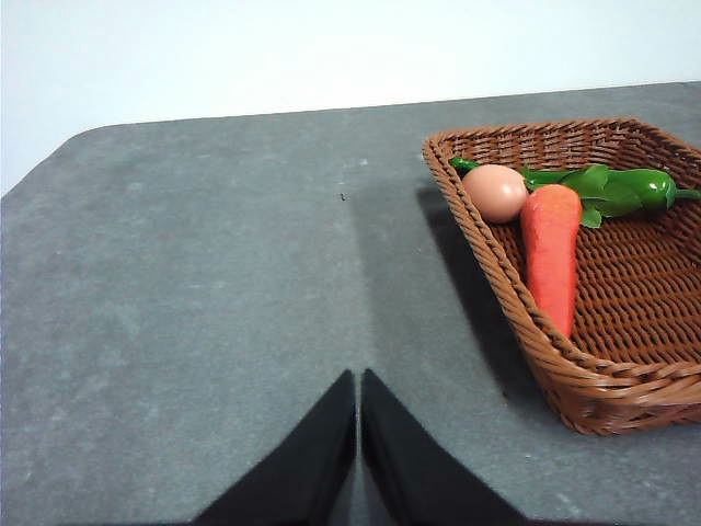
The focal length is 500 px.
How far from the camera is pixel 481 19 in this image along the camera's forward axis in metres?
0.655

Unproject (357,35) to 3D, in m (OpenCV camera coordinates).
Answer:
(-0.002, -0.297, 0.651)

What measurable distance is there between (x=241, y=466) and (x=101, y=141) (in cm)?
54.4

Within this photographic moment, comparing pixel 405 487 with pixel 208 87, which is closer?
pixel 405 487

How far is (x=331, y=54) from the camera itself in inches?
26.01

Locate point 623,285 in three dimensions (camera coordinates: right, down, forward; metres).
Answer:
(0.169, 0.014, 0.319)

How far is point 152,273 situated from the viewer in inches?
14.89

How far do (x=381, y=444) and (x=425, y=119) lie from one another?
23.92 inches

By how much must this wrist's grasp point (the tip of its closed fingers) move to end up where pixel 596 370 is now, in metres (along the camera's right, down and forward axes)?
(0.090, 0.012, 0.069)

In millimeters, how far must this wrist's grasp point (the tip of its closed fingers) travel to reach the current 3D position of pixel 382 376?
161

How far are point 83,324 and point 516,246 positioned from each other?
303mm

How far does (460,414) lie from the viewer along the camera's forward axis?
0.256 meters

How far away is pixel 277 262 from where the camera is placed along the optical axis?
382 millimetres

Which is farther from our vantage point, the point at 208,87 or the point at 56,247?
the point at 208,87

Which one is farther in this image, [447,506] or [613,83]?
[613,83]

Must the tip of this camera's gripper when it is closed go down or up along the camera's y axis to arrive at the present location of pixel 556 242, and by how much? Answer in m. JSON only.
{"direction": "up", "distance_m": 0.042}

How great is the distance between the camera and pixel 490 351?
0.292m

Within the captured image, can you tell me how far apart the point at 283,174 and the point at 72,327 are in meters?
0.259

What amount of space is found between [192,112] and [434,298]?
0.502 meters

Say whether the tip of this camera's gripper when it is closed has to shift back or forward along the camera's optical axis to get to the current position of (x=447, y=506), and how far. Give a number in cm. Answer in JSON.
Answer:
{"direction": "back", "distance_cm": 5.5}

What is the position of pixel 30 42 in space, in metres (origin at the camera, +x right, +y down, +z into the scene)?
(-0.407, -0.275, 0.616)

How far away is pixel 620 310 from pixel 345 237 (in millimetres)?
206

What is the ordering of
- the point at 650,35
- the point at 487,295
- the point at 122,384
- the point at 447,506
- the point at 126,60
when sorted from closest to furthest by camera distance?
the point at 447,506 → the point at 122,384 → the point at 487,295 → the point at 126,60 → the point at 650,35

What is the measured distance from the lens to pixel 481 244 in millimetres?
273

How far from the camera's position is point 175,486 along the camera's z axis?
9.06 inches

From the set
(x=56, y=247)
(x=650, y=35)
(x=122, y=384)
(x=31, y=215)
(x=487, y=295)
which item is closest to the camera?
(x=122, y=384)

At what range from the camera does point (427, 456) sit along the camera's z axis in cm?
8.1
